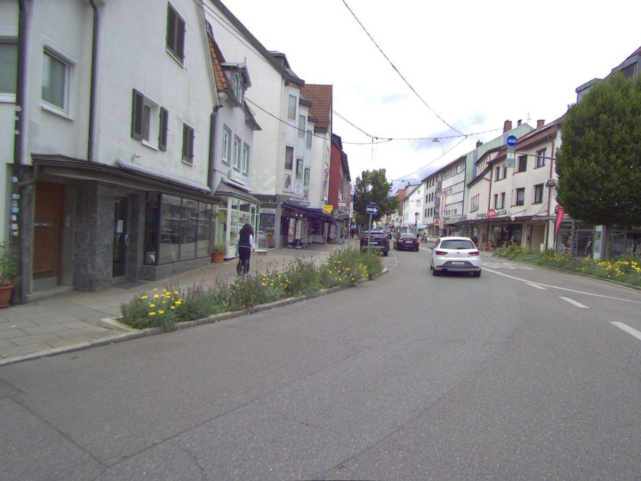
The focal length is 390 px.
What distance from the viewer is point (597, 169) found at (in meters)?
16.2

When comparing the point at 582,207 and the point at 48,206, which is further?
the point at 582,207

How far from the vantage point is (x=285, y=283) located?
937cm

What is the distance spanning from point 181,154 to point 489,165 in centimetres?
3719

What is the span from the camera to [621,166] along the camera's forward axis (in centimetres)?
1578

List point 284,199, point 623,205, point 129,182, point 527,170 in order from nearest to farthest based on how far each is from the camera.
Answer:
point 129,182
point 623,205
point 284,199
point 527,170

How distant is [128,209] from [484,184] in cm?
3948

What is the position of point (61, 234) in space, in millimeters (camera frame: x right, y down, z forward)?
(-5565, -127, 8777)

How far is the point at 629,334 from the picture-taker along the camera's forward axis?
5839mm

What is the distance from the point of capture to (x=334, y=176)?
44083mm

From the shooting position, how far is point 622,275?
12.4 m

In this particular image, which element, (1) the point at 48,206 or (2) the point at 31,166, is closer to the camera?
(2) the point at 31,166

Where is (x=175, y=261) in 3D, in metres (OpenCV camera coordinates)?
(-4.34, 0.63, 12.10)

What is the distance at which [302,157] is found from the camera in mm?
28990

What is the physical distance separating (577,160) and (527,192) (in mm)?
17514

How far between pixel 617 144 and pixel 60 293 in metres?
19.7

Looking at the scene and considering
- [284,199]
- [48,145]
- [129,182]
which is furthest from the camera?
[284,199]

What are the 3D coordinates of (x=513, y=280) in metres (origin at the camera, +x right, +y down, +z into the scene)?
(5.96, 1.20, 11.92)

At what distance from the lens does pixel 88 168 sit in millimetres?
7814

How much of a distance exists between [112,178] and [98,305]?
132 inches

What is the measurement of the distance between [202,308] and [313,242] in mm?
22155

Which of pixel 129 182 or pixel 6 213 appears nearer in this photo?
pixel 6 213

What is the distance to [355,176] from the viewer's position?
59.8 meters
